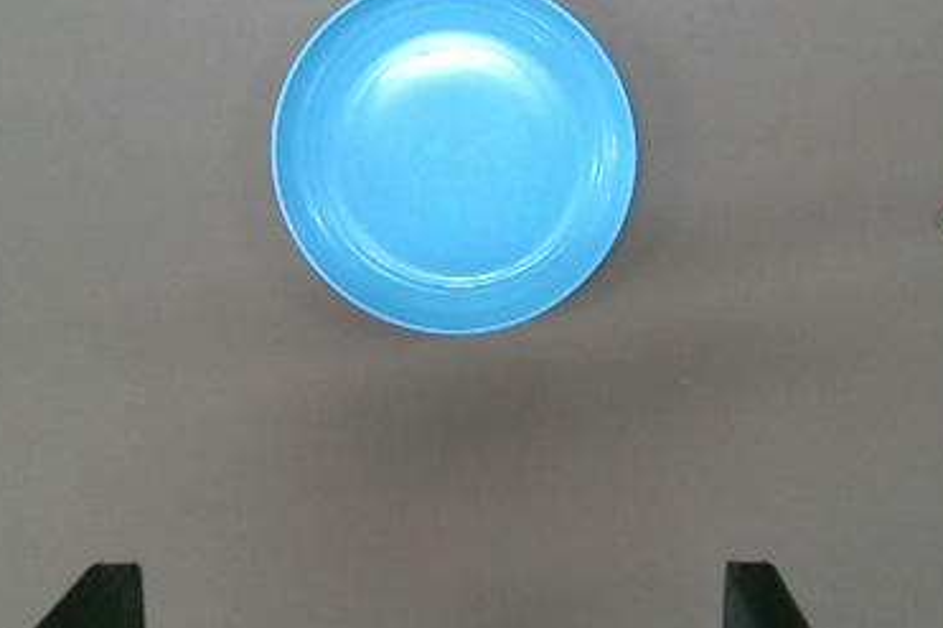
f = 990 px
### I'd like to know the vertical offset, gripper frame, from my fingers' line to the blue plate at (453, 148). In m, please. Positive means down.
-0.06

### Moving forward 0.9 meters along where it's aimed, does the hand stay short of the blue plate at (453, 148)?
No

